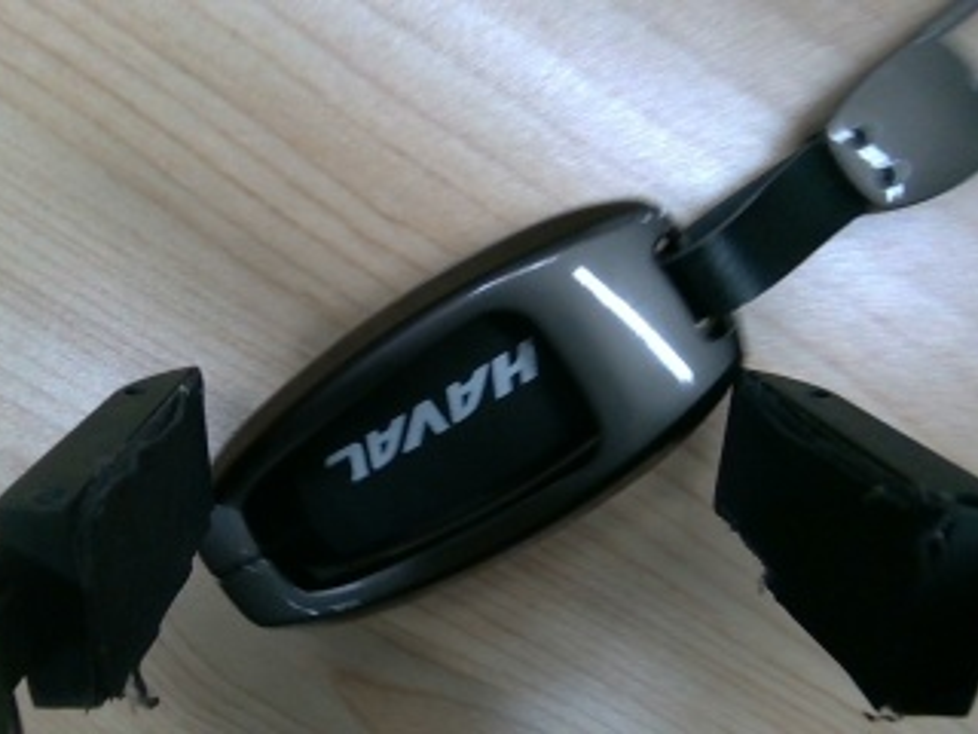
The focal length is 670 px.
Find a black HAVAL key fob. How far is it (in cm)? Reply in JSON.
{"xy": [521, 383], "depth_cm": 10.0}
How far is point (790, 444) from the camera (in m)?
0.074
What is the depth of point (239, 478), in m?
0.105
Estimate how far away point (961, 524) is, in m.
0.057
